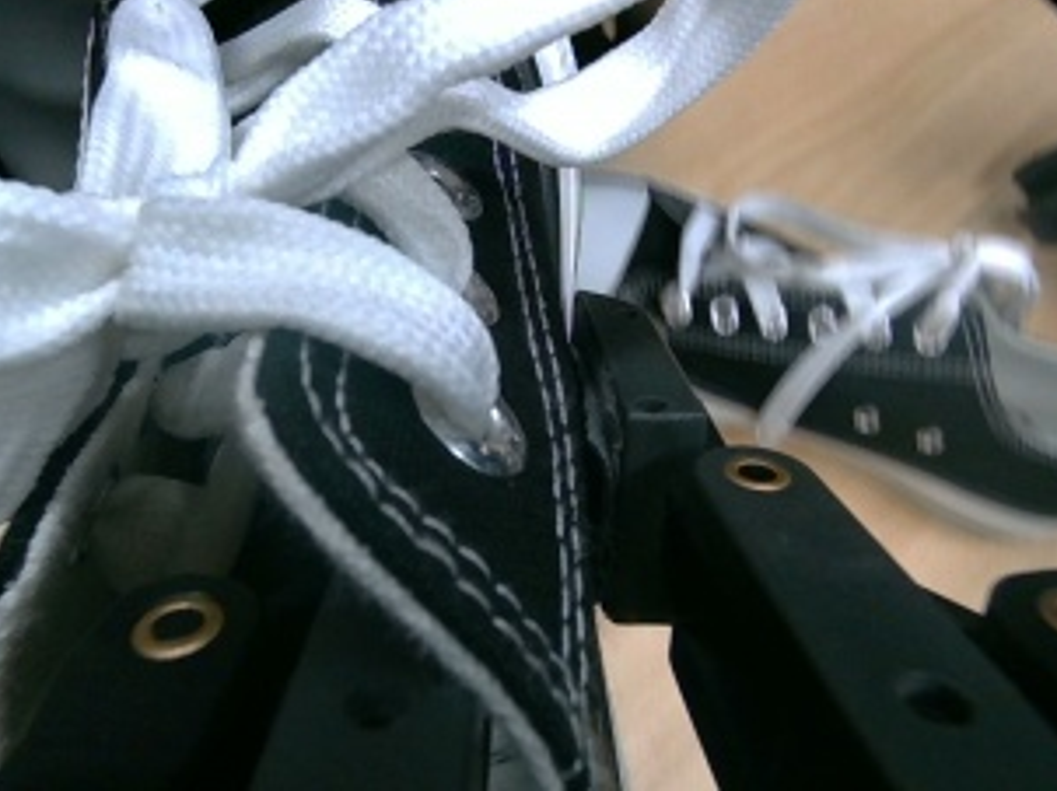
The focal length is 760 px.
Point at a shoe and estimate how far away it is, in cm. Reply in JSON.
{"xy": [841, 327], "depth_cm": 25.0}
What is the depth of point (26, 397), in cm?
6.7
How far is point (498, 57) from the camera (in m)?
0.075
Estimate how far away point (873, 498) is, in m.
0.304
